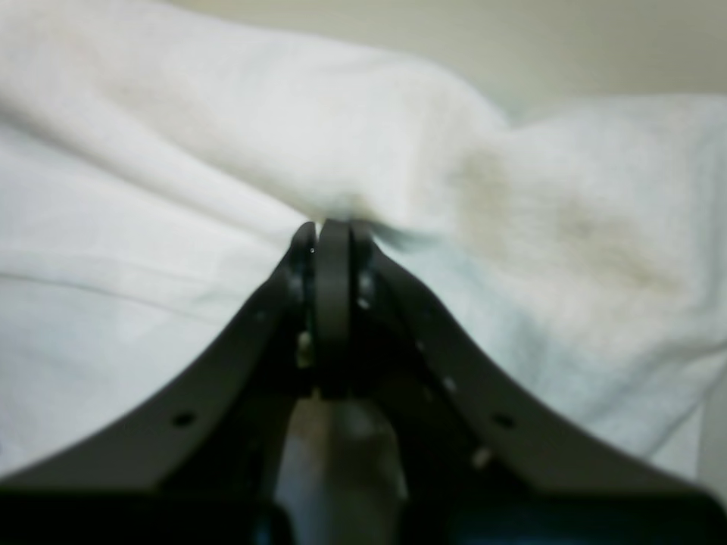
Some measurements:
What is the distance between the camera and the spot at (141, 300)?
roughly 12.4 cm

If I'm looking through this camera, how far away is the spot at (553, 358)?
roughly 12.1 cm

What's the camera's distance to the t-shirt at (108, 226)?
roughly 12.6 cm

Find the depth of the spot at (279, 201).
roughly 12.9 cm

